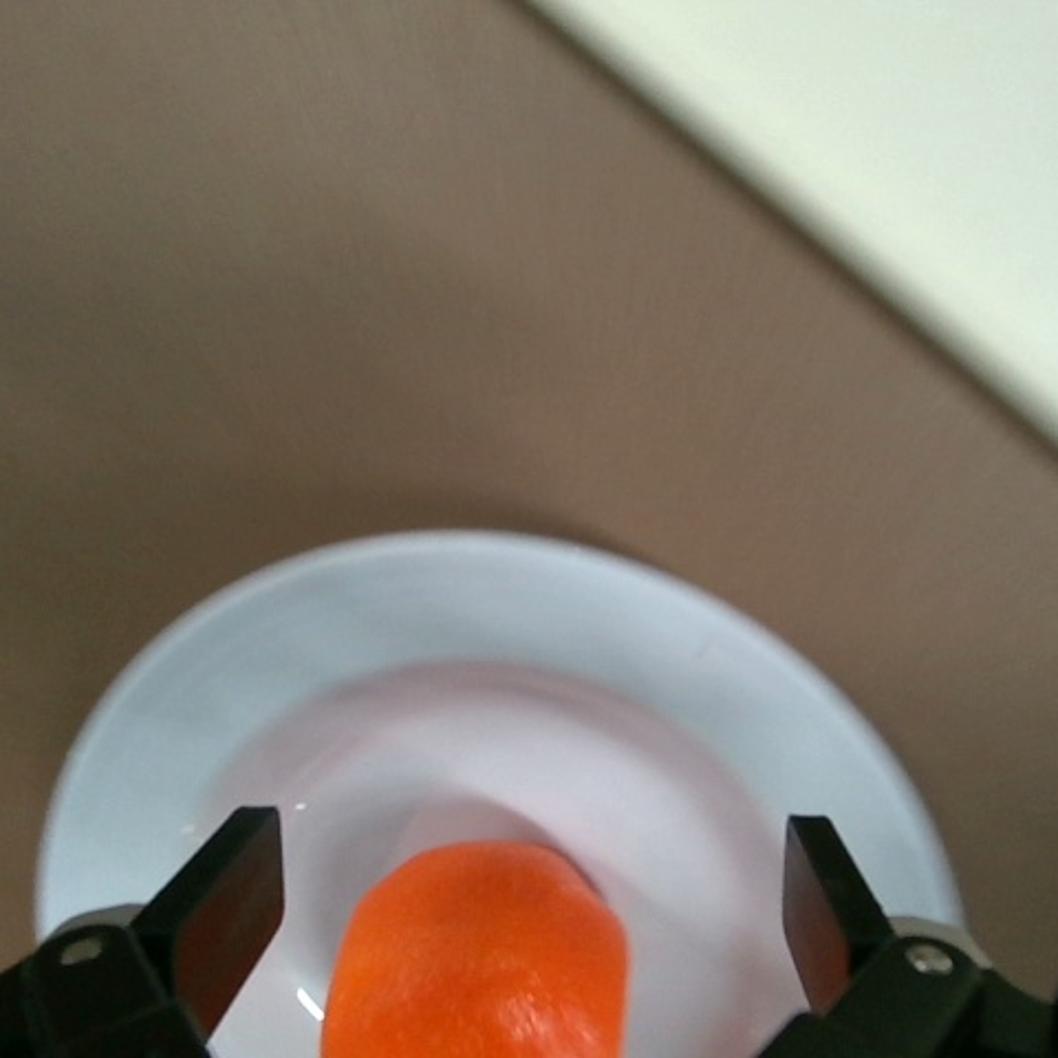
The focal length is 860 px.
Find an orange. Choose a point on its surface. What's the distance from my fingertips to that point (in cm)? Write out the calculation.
Where the fingertips would meet: at (535, 861), depth ≈ 16.4 cm
Orange: at (477, 959), depth ≈ 17.0 cm
Forward = object depth - fingertip depth = 17.0 - 16.4 = 0.6 cm
Right of the fingertips ≈ -1.2 cm
Down from the fingertips ≈ 2.2 cm
Straight-line distance = √(forward² + right² + down²) = √(0.6² + (-1.2)² + 2.2²) = 2.6 cm
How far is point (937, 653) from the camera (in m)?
0.206
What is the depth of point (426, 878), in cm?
18.9
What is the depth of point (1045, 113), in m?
0.179
